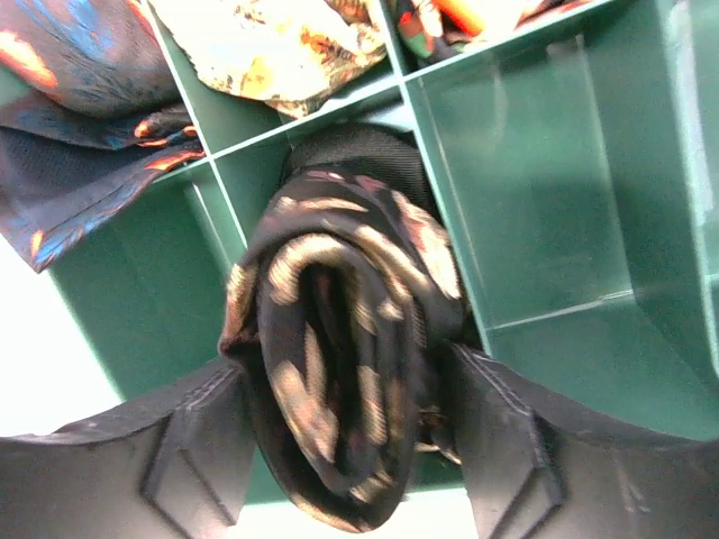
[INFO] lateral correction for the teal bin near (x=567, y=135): right by 8.3 cm
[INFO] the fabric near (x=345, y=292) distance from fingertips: 4.2 cm
